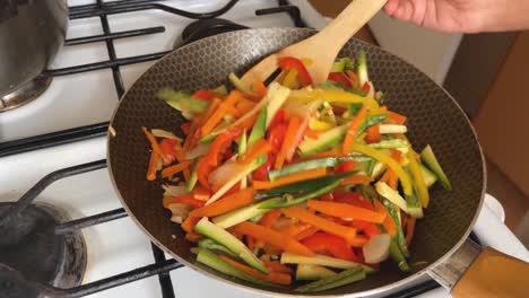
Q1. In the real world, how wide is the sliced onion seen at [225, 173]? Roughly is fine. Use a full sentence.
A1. To fit around the sliced onion seen at [225, 173], the fingers should spread 1 centimetre.

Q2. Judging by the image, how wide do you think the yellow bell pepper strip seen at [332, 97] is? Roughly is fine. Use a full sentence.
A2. The width of the yellow bell pepper strip seen at [332, 97] is 1 centimetre.

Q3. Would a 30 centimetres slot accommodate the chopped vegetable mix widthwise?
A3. Yes

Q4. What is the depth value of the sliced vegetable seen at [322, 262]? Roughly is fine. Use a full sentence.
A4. The sliced vegetable seen at [322, 262] has a depth from the camera of 54 centimetres.

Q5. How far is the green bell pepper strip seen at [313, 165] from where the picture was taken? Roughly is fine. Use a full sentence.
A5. The camera sees the green bell pepper strip seen at [313, 165] at a depth of 57 centimetres.

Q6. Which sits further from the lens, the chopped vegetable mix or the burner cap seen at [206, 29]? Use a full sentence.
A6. For the burner cap seen at [206, 29] versus the chopped vegetable mix, the deeper object is the burner cap.

